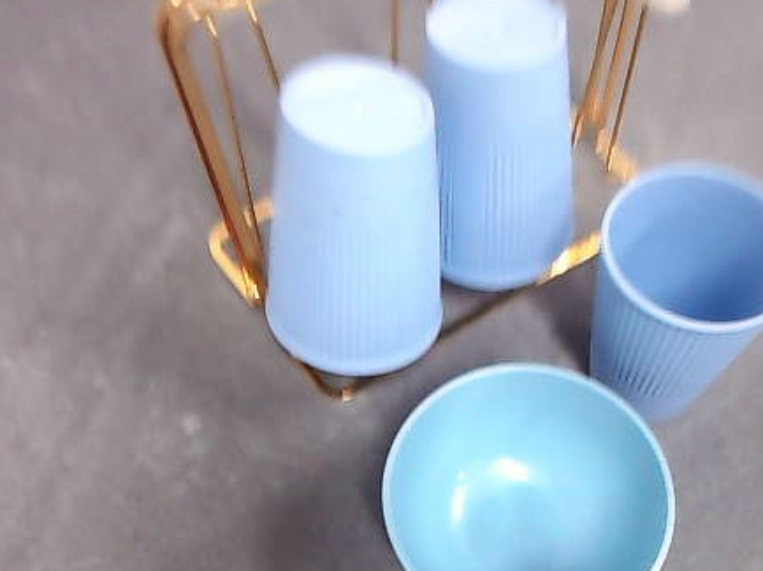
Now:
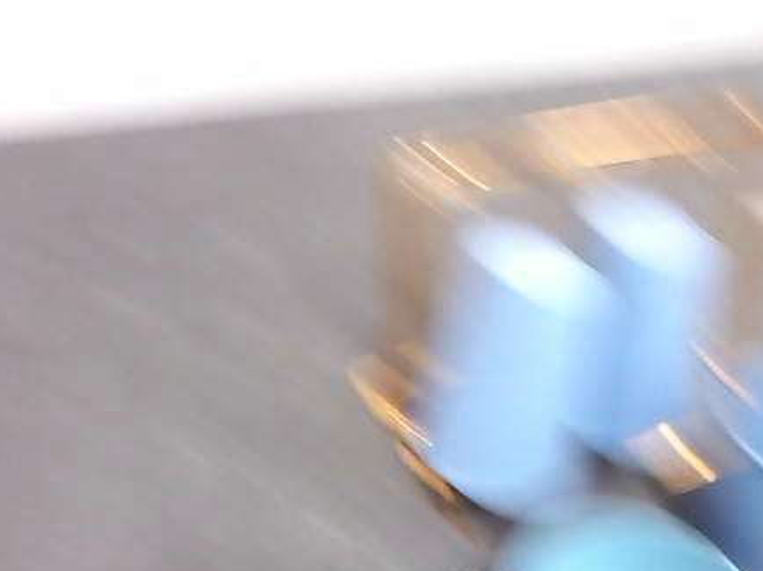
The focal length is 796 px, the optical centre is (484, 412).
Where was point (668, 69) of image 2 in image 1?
out of view
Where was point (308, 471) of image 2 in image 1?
[164, 364]
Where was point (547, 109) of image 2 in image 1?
out of view
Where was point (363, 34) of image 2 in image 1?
out of view
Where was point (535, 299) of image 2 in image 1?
[350, 158]
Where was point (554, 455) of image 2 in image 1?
[419, 318]
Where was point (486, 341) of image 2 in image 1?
[307, 214]
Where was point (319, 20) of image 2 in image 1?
out of view
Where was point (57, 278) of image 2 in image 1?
out of view
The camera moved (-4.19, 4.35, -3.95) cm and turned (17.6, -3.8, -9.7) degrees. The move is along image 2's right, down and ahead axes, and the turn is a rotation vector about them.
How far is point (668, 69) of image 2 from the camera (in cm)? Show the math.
Match in image 1: out of view, so can't triangulate
Depth: about 89.7 cm
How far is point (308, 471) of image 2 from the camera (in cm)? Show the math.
Match in image 1: (164, 364)
Lens distortion: small
Corrected for the turn = (164, 364) rotated by (-17.6, 3.8, 9.7) degrees = (210, 560)
Shift in x = 210 - 308 = -98 px
Pixels from centre = 210 - 484 = -274 px
Depth = (focal length * move right - pixels from centre * move ahead) / shift = (796 * (-4.19) - (-274) * (-3.95)) / (-98) = (-3335.24 - 1082.3) / (-98) = -4417.54 / (-98) = 45.1 cm
